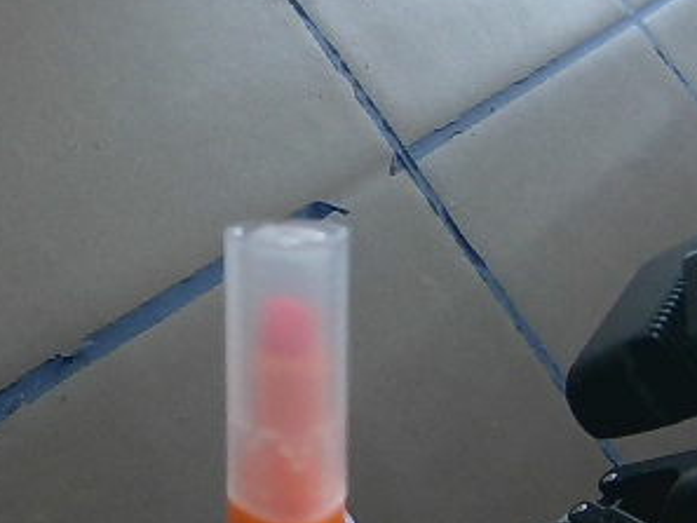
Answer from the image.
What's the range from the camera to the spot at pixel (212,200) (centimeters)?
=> about 50.2 cm
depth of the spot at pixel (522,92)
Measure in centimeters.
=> about 74.7 cm
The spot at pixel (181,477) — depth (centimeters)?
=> about 42.5 cm
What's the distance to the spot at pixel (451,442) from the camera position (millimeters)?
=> about 540 mm
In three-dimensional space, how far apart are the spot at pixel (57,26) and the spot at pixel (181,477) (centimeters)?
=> about 21.1 cm
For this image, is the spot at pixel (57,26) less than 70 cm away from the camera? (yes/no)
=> yes
